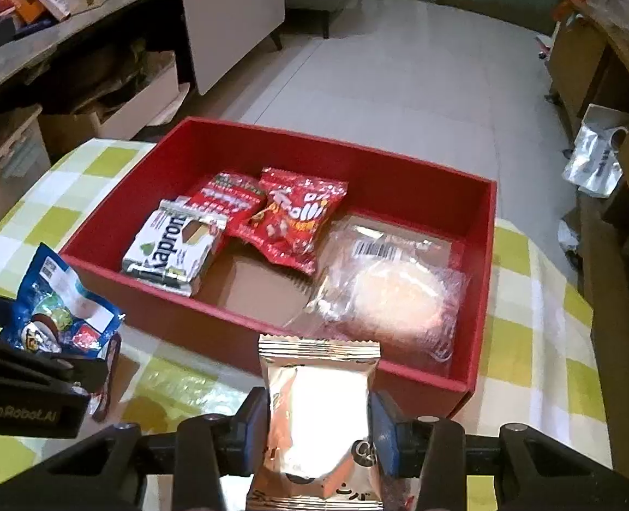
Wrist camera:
**Question:** Range to the red box at (107,231), in cm?
**Answer:** The camera sees the red box at (107,231) at a depth of 29.2cm.

**Question:** For this image, determine the depth of the blue sausage packet at (58,307). Use cm.
**Answer:** The blue sausage packet at (58,307) is at a depth of 18.3cm.

**Question:** From the camera, how far is the yellow-and-white checked tablecloth at (533,307), in cm?
**Answer:** Relative to the camera, the yellow-and-white checked tablecloth at (533,307) sits at a depth of 30.6cm.

